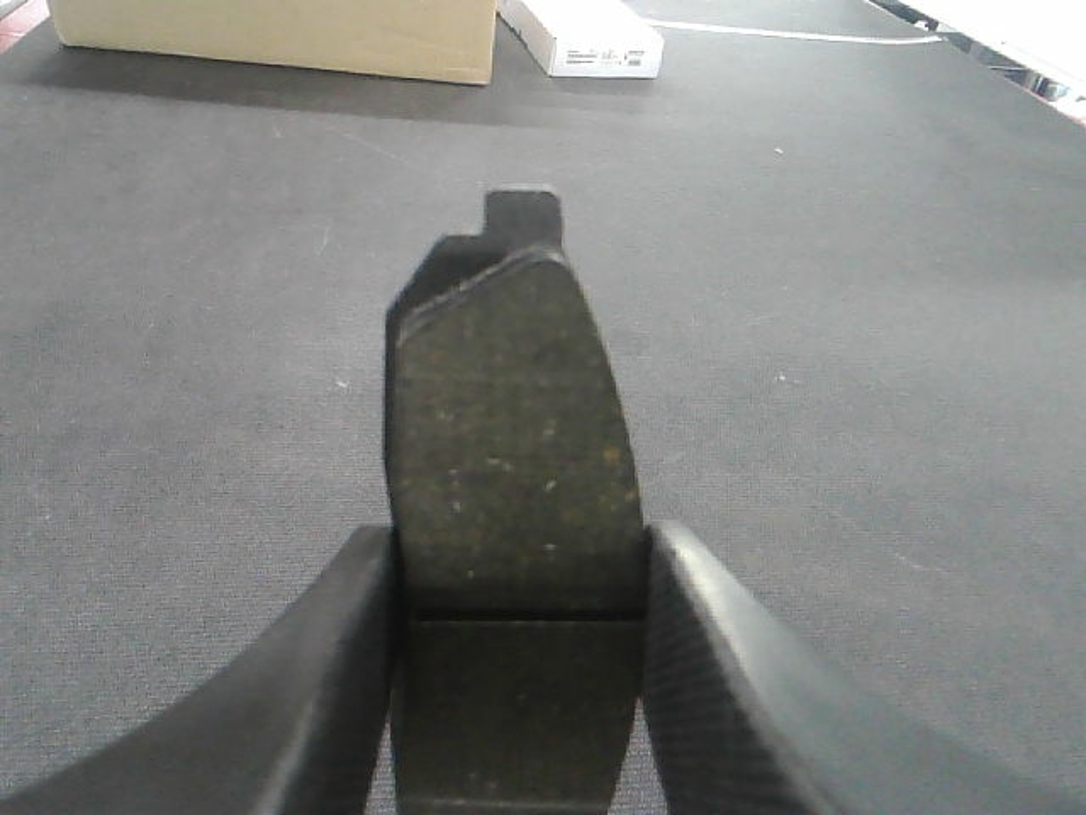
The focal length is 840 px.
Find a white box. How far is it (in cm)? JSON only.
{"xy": [579, 38], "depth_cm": 97.3}
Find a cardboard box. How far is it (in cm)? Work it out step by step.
Position in the image: (394, 38)
Edges: (63, 42), (492, 42)
Span in the image = 492 - 63 = 429 px
Actual span ≈ 44.7 cm
Depth = focal length × actual span / span in the image = 840 × 44.7 / 429 = 87.5 cm
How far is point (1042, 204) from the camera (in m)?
0.823
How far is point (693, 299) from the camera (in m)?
0.605
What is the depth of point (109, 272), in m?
0.554
